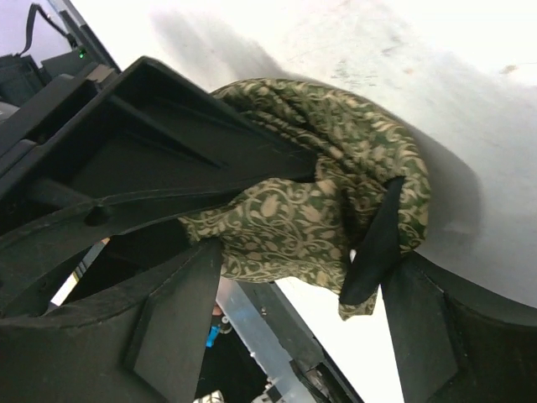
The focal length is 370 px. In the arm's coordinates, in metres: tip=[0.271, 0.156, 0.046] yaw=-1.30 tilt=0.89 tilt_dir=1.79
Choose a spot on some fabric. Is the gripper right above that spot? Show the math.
Fabric: pixel (291, 227)
Spot straight below the gripper: (297, 245)
Error right in the picture ≈ 0.003 m
Error up in the picture ≈ 0.019 m
Picture right, in the arm's axes = (cos(yaw), sin(yaw)) = (cos(-1.30), sin(-1.30)) = (0.267, -0.964)
Picture up, in the arm's axes = (-sin(yaw), cos(yaw)) = (0.964, 0.267)
Move = error right × picture right + error up × picture up = 0.003 × (0.267, -0.964) + 0.019 × (0.964, 0.267) = (0.019, 0.002) m
Goal = tip + move = (0.271, 0.156) + (0.019, 0.002) = (0.290, 0.158) m
Distance to move = √(0.019² + 0.002²) = 0.019 m
Lined up (within 0.02 m)? 0.019 < 0.02, so yes
